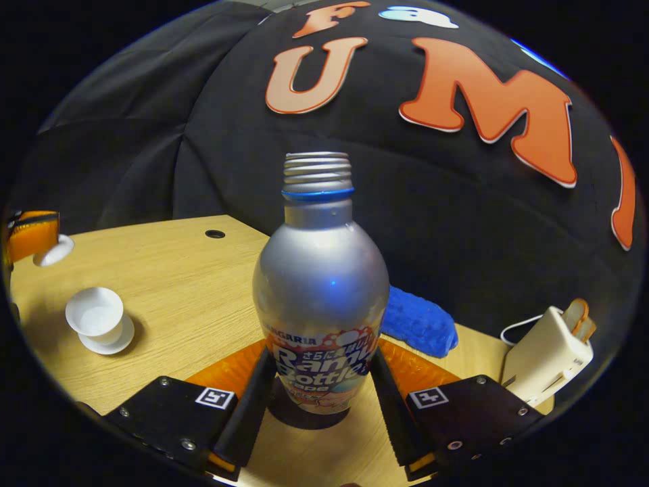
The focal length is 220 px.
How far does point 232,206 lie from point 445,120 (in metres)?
0.624

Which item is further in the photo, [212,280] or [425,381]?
[212,280]

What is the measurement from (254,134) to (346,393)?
0.647 metres

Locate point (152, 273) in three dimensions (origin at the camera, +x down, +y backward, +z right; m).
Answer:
(0.060, -0.300, -0.313)

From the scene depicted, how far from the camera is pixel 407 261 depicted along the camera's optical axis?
41.1 cm

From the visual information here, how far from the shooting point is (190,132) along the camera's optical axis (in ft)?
1.830

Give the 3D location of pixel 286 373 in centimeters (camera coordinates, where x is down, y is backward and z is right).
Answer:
(8.1, -9.8, -2.1)

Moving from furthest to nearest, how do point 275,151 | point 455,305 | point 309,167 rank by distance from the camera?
1. point 275,151
2. point 455,305
3. point 309,167

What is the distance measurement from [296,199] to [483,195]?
0.362 meters

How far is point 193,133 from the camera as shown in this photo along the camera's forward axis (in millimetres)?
560

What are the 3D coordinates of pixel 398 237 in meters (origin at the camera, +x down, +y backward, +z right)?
(-0.014, -0.401, 0.143)

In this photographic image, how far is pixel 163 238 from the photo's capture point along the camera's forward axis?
0.423 meters

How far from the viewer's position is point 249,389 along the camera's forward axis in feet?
0.248

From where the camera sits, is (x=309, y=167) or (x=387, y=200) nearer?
(x=309, y=167)

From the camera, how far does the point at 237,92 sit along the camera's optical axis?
0.483 meters

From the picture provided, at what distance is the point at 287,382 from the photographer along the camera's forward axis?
10.5 cm

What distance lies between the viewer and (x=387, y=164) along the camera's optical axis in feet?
1.202

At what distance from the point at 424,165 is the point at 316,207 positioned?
1.109 ft

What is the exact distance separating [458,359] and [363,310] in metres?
0.380

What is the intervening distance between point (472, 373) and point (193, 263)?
22.96 inches

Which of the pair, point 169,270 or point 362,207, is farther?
point 362,207

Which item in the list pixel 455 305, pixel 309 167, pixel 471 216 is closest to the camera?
pixel 309 167

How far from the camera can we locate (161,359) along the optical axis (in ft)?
0.541
